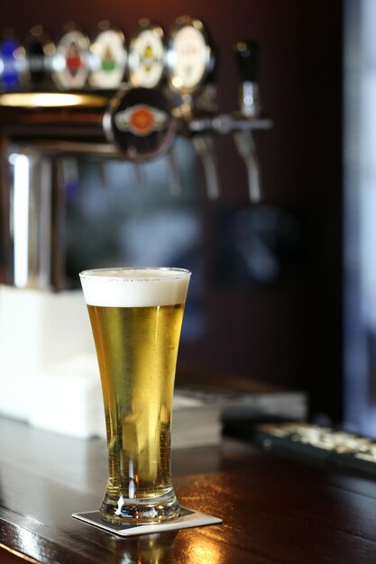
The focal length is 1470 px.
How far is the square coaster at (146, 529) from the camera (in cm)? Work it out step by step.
Endpoints: (87, 524), (220, 518)
Actual size: about 9.9 cm
Apparent size = sqrt((220 - 87)^2 + (524 - 518)^2) = 133 px
Depth = focal length * actual size / apparent size = 1470 * 9.9 / 133 = 109.4 cm
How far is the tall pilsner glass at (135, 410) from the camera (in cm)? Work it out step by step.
Endpoints: (135, 268), (135, 523)
Actual size: about 18.9 cm
Apparent size = 523 - 268 = 255 px
Depth = focal length * actual size / apparent size = 1470 * 18.9 / 255 = 109.0 cm
